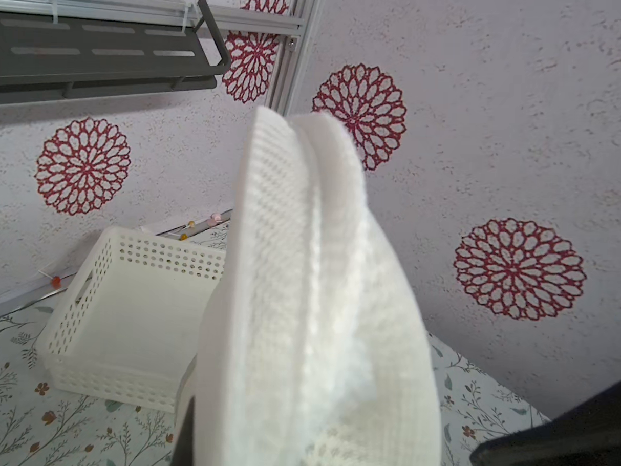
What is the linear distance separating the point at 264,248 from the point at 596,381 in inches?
31.21

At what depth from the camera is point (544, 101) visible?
602 mm

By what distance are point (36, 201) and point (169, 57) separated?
0.30 meters

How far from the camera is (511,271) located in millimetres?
696

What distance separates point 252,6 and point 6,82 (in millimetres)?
467

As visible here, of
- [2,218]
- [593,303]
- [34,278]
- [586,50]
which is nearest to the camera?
[2,218]

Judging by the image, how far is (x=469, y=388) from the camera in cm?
68.2

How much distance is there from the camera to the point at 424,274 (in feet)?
2.54

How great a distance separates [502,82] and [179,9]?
0.51 metres

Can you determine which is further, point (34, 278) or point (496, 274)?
point (496, 274)

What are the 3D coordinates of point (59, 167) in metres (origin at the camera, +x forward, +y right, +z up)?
(0.456, -0.390, 0.095)

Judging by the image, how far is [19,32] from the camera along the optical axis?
0.919ft

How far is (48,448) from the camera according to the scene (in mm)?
347

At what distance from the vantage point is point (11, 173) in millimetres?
400

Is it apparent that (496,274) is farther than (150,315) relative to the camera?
Yes

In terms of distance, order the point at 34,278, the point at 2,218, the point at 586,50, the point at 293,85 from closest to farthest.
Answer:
1. the point at 2,218
2. the point at 34,278
3. the point at 586,50
4. the point at 293,85

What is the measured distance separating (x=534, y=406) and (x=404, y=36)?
0.66m

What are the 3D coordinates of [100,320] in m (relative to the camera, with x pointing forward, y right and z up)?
(0.475, -0.323, -0.128)

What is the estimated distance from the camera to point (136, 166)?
1.890 ft

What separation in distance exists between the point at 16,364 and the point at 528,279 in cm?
80.2

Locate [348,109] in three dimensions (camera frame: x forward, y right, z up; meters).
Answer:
(0.753, 0.070, 0.244)

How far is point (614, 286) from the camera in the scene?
2.085ft

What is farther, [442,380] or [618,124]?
[442,380]
